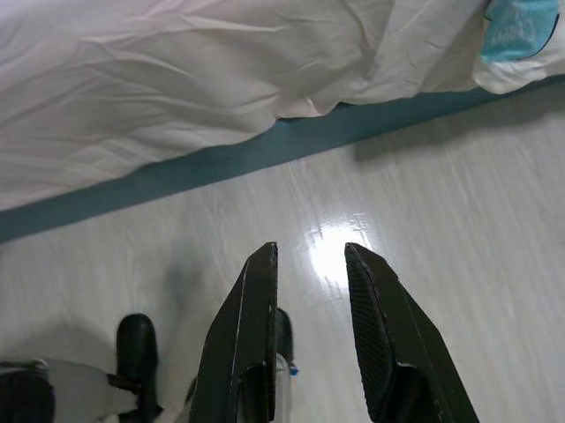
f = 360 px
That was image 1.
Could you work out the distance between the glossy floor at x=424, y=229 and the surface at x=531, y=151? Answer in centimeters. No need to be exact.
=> Around 27 cm
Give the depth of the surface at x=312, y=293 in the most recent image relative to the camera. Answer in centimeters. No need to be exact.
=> Around 64 cm
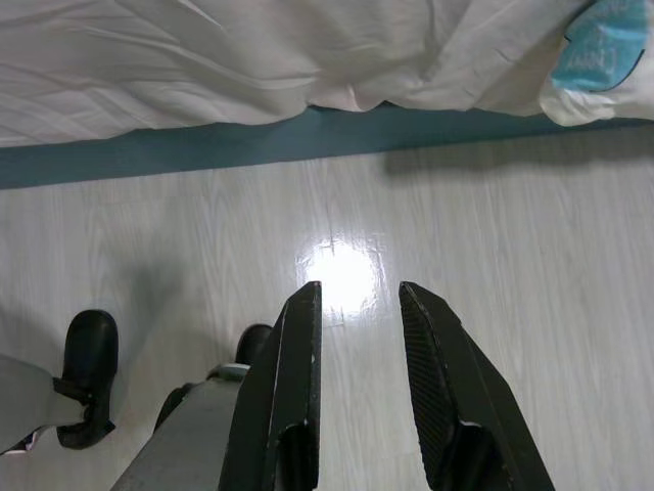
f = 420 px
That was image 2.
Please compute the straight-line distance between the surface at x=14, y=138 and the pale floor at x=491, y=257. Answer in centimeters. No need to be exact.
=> Around 67 cm
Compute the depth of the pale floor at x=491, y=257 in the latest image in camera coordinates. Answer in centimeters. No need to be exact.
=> Around 69 cm
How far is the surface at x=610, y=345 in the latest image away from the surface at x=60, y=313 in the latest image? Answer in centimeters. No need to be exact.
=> Around 90 cm
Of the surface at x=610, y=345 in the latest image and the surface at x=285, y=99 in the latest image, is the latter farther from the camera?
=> No
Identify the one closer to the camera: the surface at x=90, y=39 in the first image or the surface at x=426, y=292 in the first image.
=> The surface at x=90, y=39 in the first image
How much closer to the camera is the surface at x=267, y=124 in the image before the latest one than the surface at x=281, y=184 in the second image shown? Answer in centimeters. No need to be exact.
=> 20 cm
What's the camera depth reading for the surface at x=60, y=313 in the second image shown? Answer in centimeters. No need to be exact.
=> Around 60 cm
